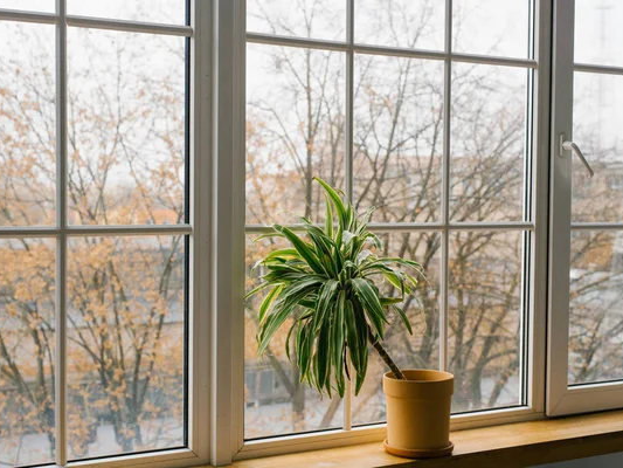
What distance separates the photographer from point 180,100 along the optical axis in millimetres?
2077

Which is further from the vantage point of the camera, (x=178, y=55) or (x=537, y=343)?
(x=537, y=343)

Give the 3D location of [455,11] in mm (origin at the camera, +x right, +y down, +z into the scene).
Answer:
(438, -678, 2425)

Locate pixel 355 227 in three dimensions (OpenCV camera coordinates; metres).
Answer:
(0.12, -0.02, 2.09)

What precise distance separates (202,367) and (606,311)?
1431 mm

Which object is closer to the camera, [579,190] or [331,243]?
[331,243]

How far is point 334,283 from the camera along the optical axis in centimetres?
200

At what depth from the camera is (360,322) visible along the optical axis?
2024 millimetres

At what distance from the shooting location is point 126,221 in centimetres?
202

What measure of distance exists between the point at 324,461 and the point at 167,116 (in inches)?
39.8

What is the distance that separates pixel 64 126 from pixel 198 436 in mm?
871

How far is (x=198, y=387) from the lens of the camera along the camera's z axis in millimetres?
2095

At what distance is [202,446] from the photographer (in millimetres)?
2111

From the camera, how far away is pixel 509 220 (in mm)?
2531

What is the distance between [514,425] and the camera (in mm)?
2522

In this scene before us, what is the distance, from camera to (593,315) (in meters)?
2.69

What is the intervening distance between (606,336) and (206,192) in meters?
1.50

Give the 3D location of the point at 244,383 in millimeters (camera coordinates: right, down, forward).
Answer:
(-182, 408, 2171)

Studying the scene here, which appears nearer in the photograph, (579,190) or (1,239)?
(1,239)

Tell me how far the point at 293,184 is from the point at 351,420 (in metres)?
0.70

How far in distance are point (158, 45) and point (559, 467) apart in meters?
1.78
